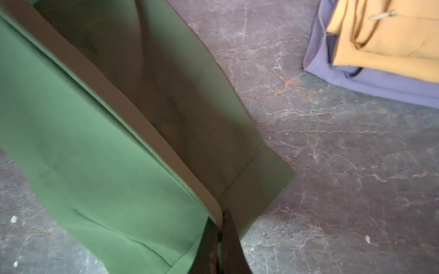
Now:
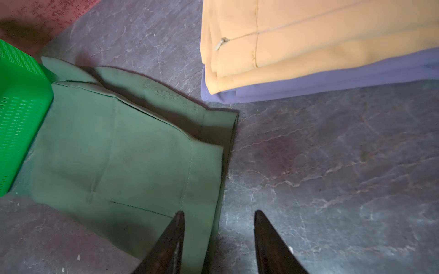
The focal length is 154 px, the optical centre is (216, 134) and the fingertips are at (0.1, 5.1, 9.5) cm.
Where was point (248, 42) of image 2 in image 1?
[425, 26]
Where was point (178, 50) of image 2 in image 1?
[275, 6]
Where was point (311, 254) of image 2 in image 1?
[387, 246]
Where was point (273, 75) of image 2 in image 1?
[414, 70]
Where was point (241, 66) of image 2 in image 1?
[399, 48]
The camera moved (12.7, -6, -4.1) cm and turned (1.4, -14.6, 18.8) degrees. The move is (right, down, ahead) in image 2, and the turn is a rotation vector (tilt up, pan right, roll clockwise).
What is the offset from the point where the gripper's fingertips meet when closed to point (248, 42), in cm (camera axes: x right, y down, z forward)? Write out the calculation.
Same point in image 1: (425, 26)
Lens distortion: small
Without the rotation = (425, 26) rotated by (-1.4, 14.6, -18.8) degrees = (503, -118)
Shift in x = 503 - 248 = 255 px
Pixels from centre = 503 - 216 = 287 px
Depth = (focal length · move right - pixels from centre · move ahead) / shift = (154 · 12.7 - 287 · (-4.1)) / 255 = (1955.8 - (-1176.7)) / 255 = 3132.5 / 255 = 12.3 cm
Right of the camera ≈ 2.5 cm
Down from the camera ≈ -6.8 cm
From the fingertips = (right, down, depth) - fingertips = (2.5, -6.8, 12.3) - (0.1, 5.1, 9.5) = (2.4, -11.9, 2.8) cm
Is that point where the fingertips would close? no
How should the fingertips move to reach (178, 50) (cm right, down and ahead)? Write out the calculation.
Same point in image 1: (275, 6)
Lens distortion: small
Without the rotation = (275, 6) rotated by (-1.4, 14.6, -18.8) degrees = (272, -20)
Shift in x = 272 - 178 = 94 px
Pixels from centre = 272 - 216 = 56 px
Depth = (focal length · move right - pixels from centre · move ahead) / shift = (154 · 12.7 - 56 · (-4.1)) / 94 = (1955.8 - (-229.6)) / 94 = 2185.4 / 94 = 23.2 cm
Right of the camera ≈ -5.8 cm
Down from the camera ≈ -11.7 cm
From the fingertips = (right, down, depth) - fingertips = (-5.8, -11.7, 23.2) - (0.1, 5.1, 9.5) = (-5.9, -16.8, 13.7) cm
Is that point where the fingertips would close? no
